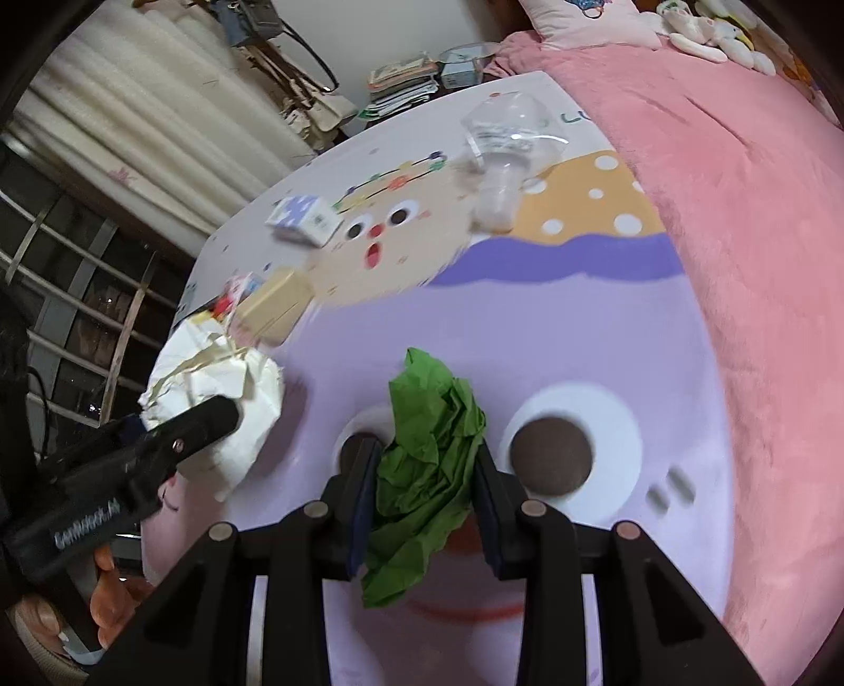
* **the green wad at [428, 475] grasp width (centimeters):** 3
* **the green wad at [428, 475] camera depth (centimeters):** 10
